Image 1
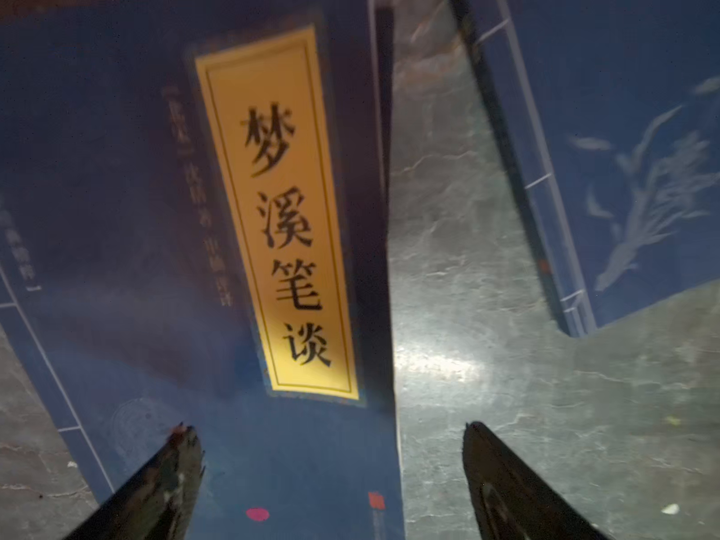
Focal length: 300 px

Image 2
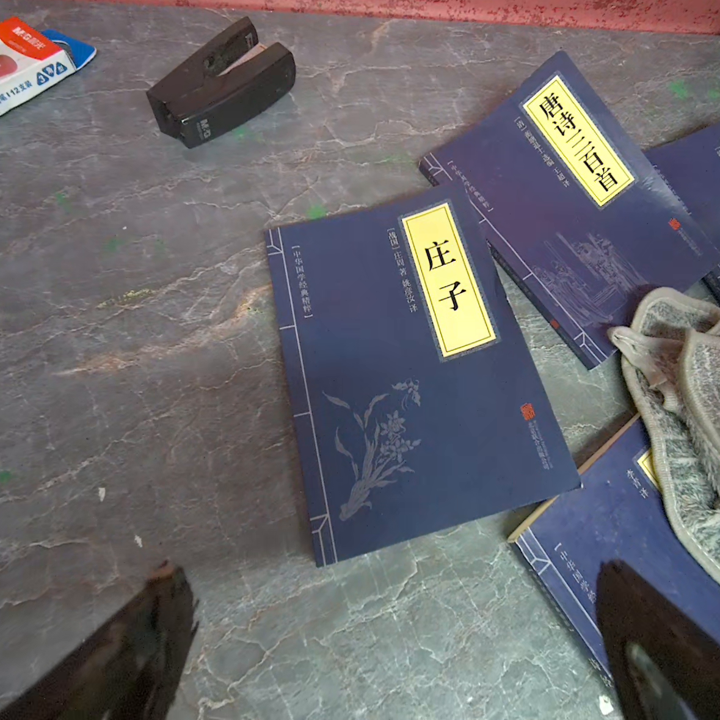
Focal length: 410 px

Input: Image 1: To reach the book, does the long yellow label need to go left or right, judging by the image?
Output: Left.
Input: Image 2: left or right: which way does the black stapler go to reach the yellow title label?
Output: Right.
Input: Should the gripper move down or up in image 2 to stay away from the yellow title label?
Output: Down.
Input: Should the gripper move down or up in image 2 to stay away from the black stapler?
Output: Down.
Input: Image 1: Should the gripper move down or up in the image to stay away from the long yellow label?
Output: Down.
